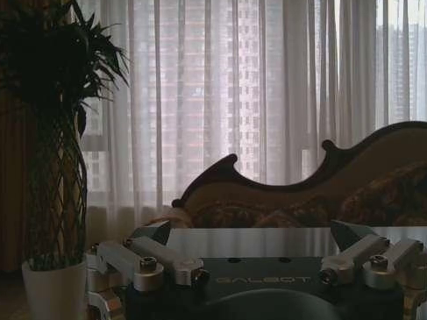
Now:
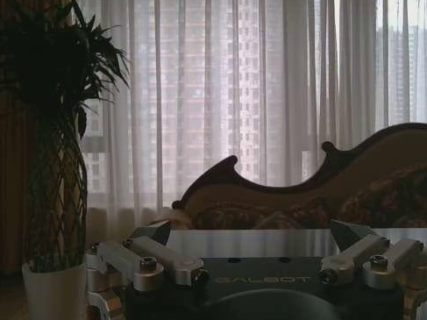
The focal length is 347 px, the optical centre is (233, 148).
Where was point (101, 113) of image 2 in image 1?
[100, 112]
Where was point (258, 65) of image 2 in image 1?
[258, 63]
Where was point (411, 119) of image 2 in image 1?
[411, 118]
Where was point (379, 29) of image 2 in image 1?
[379, 27]
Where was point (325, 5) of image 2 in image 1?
[325, 3]
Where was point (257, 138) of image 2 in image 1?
[257, 136]
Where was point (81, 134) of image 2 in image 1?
[80, 133]
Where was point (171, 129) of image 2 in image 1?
[171, 127]
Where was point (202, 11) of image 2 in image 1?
[202, 10]
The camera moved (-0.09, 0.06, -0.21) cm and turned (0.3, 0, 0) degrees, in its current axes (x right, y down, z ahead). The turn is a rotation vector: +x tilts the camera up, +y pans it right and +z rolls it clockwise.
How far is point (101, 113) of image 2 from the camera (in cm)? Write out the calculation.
In image 1: (100, 112)
Lens distortion: small
Corrected for the turn = (100, 112) rotated by (-0.3, 0, 0) degrees = (100, 114)
Parallax in x = 100 - 101 = -1 px, too small to triangulate
Depth ≈ 253.7 cm
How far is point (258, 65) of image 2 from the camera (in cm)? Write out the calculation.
In image 1: (258, 63)
Lens distortion: small
Corrected for the turn = (258, 63) rotated by (-0.3, 0, 0) degrees = (258, 65)
Parallax in x = 258 - 258 = 0 px, too small to triangulate
Depth ≈ 252.0 cm
